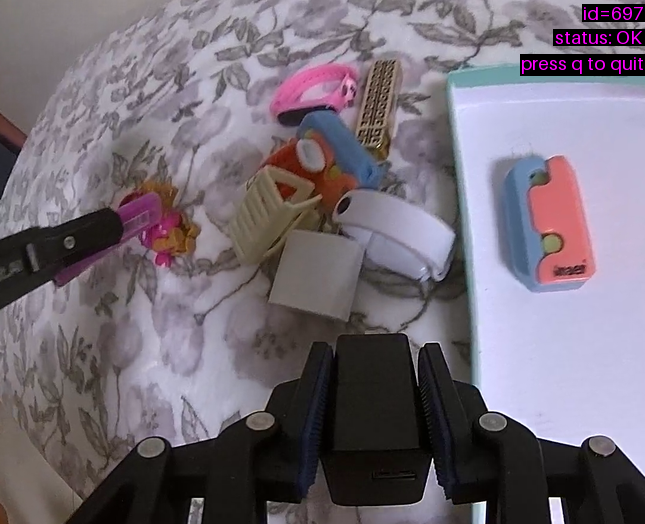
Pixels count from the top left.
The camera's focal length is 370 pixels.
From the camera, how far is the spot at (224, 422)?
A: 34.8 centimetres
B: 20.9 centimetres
B
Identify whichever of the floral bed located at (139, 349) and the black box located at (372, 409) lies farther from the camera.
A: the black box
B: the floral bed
B
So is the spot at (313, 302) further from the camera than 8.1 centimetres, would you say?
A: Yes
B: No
A
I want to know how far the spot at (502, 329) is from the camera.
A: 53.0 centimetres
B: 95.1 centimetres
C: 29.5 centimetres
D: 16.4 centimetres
D
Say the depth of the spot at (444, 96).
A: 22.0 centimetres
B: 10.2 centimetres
A
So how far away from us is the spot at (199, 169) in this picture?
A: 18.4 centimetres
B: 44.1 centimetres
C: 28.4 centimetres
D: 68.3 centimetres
C
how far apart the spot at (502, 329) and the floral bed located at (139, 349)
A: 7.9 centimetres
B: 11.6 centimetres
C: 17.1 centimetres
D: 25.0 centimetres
D
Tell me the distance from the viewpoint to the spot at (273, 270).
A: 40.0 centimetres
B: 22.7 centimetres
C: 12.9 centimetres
B
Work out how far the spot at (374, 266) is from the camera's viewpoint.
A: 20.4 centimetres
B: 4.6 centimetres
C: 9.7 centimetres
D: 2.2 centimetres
A
